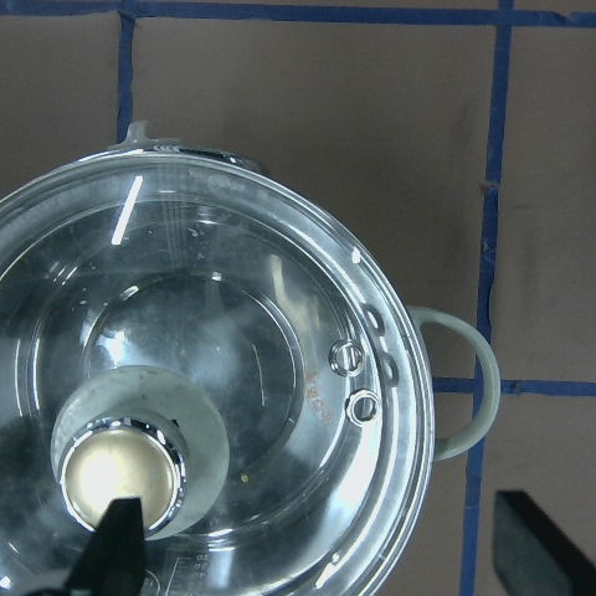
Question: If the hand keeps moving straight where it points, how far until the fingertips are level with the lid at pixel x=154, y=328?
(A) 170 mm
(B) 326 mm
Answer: A

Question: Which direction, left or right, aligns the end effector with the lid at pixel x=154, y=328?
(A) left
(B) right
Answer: A

